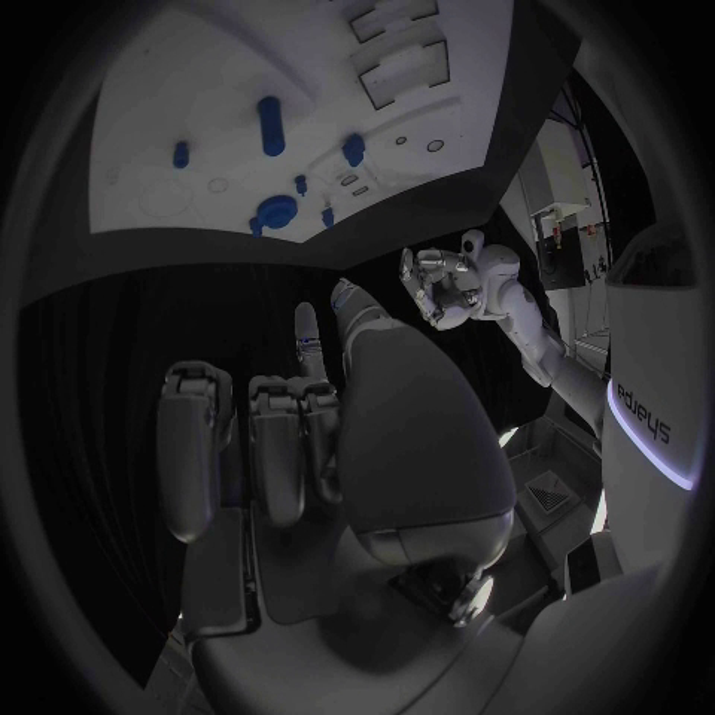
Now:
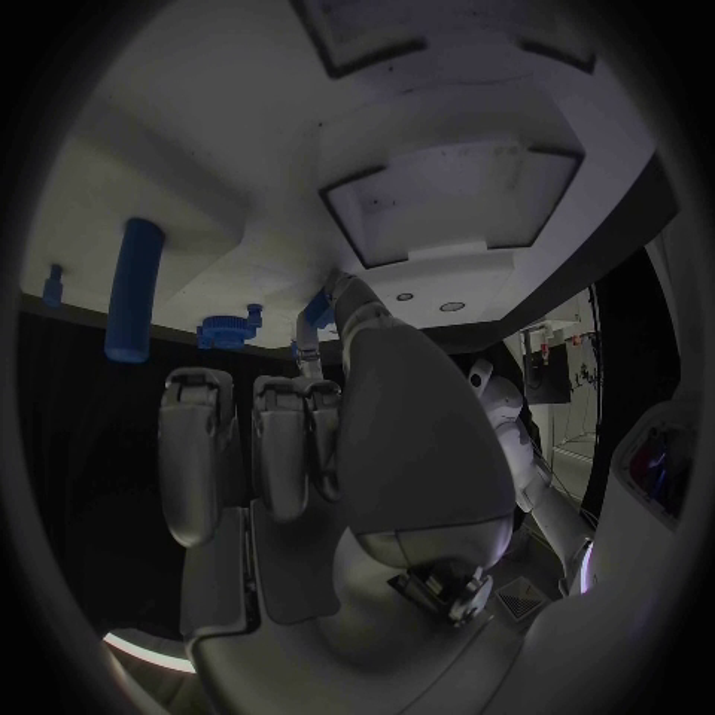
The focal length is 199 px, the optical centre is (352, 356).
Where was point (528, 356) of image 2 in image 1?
[541, 242]
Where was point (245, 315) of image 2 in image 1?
[292, 190]
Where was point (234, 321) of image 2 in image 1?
[283, 198]
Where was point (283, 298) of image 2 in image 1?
[322, 164]
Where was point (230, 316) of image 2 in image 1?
[280, 195]
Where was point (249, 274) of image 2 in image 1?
[303, 144]
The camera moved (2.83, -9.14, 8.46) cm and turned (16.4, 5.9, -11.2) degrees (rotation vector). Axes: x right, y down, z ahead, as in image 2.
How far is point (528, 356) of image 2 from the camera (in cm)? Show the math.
Same point in image 1: (541, 242)
Lens distortion: too large to triangulate
Estimated depth: about 123.6 cm
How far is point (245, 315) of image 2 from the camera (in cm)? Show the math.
Same point in image 1: (292, 190)
Lens distortion: too large to triangulate
Estimated depth: about 18.0 cm
